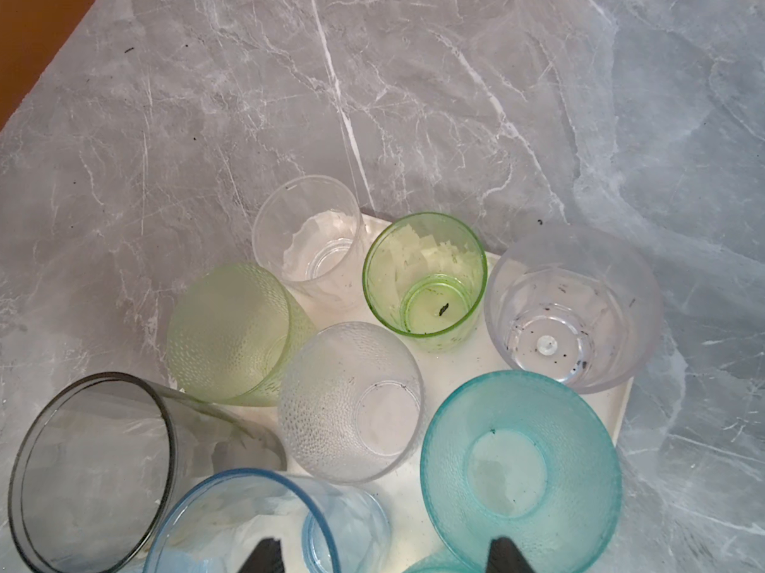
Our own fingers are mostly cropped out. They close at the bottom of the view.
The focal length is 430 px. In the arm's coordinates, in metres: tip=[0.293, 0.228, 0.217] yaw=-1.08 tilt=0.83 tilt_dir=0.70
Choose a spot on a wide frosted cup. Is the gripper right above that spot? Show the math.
Wide frosted cup: at (574, 315)
Spot straight below the gripper: (433, 522)
Error right in the image ≈ 0.089 m
Error up in the image ≈ 0.113 m
Image right, in the arm's axes = (cos(yaw), sin(yaw)) = (cos(-1.08), sin(-1.08)) = (0.471, -0.882)
Image up, in the arm's axes = (-sin(yaw), cos(yaw)) = (0.882, 0.471)
Move = error right · image right + error up · image up = 0.089 · (0.471, -0.882) + 0.113 · (0.882, 0.471) = (0.142, -0.025) m
Target = tip + move = (0.293, 0.228) + (0.142, -0.025) = (0.435, 0.203) m
Length of the move = √(0.142² + (-0.025)²) = 0.144 m
Lined up (within 0.02 m)? 0.144 ≥ 0.02, so no
